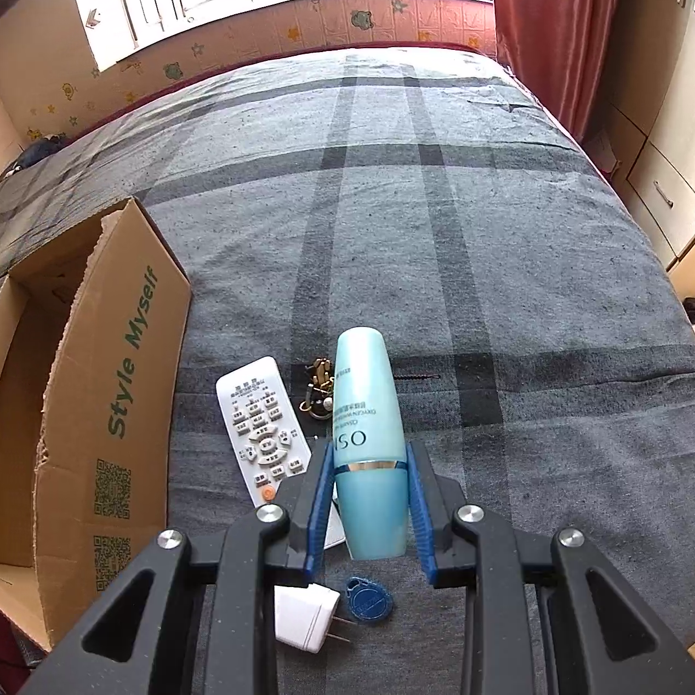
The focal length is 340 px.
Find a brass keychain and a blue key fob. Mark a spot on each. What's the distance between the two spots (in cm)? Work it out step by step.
Brass keychain: at (318, 387), depth ≈ 22.8 cm
Blue key fob: at (369, 602), depth ≈ 16.2 cm
Difference across the image ≈ 12.9 cm
Depth difference = 22.8 − 16.2 = 6.6 cm
Total distance = √(difference across the image² + depth difference²) = √(12.9² + 6.6²) = 14.5 cm
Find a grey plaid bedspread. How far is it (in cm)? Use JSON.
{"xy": [512, 311], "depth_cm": 24.3}
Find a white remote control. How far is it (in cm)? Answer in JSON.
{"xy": [262, 425], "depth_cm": 20.5}
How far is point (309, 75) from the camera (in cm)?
48.9
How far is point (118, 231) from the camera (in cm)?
16.6
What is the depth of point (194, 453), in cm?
21.1
